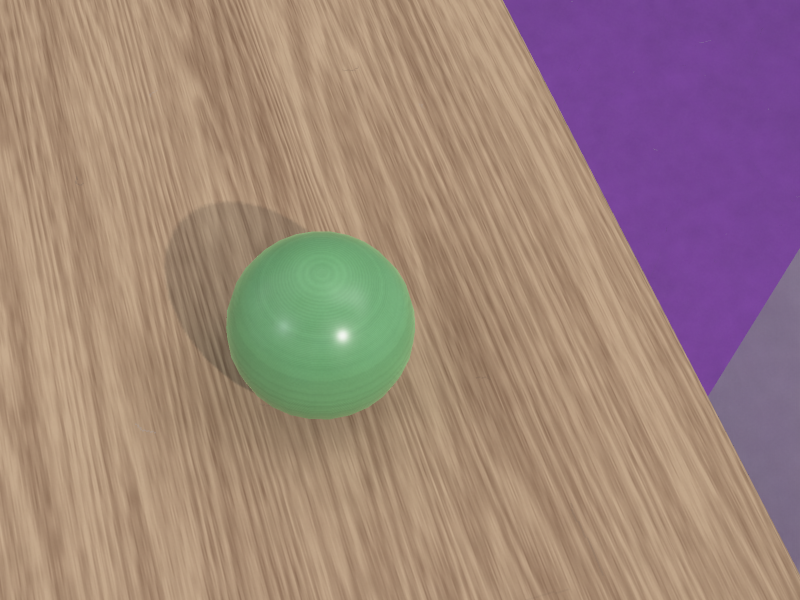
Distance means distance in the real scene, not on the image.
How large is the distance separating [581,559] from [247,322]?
12.2 cm

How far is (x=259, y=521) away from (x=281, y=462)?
20 millimetres

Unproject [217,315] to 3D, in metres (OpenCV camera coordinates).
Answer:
(-0.060, 0.005, 0.381)

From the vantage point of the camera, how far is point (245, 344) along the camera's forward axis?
329mm

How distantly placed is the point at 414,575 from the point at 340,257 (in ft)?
0.314

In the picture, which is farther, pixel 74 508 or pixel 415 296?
pixel 415 296

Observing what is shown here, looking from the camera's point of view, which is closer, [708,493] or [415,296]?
[708,493]

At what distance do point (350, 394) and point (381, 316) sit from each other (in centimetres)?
2.4

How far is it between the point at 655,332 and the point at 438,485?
0.094 metres

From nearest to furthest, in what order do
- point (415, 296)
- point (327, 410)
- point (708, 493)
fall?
point (327, 410)
point (708, 493)
point (415, 296)

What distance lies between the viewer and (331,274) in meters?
0.325

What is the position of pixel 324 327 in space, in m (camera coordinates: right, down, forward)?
(-0.021, 0.008, 0.320)

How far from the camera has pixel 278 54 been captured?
1.464 ft

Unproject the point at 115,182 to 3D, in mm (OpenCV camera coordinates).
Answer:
(-101, -42, 408)

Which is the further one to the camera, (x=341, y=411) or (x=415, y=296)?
(x=415, y=296)

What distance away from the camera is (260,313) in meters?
0.325

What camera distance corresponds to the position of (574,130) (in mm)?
1382

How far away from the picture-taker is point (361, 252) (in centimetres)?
33.5

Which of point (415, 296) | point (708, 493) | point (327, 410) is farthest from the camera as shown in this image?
point (415, 296)

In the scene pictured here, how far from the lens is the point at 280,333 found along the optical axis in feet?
1.055

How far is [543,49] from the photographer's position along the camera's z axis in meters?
1.452

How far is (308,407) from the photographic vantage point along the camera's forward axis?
13.09 inches

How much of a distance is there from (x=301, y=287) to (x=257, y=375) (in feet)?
0.097
